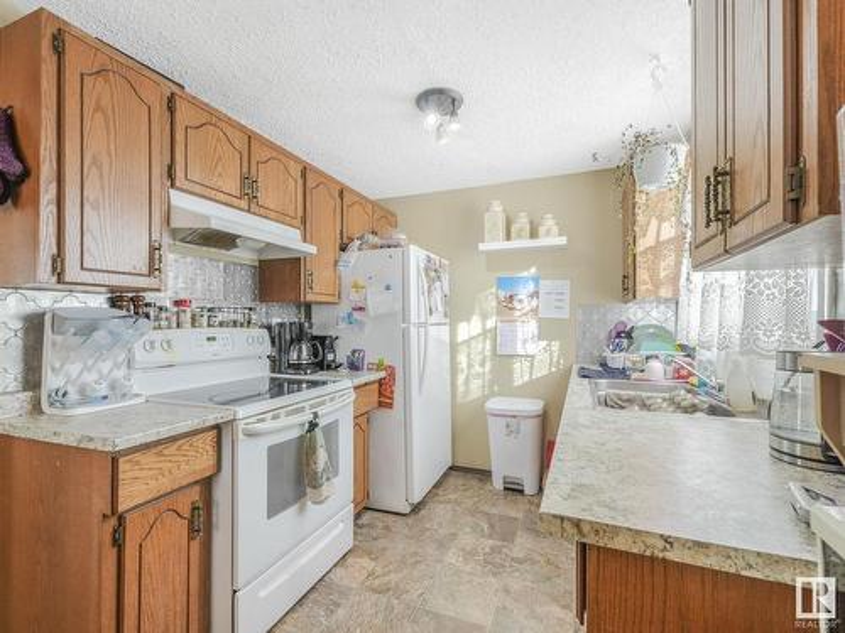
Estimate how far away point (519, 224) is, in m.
3.01
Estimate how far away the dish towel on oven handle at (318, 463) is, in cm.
177.1
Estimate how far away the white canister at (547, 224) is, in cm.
293.0
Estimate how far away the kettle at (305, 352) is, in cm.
254.5
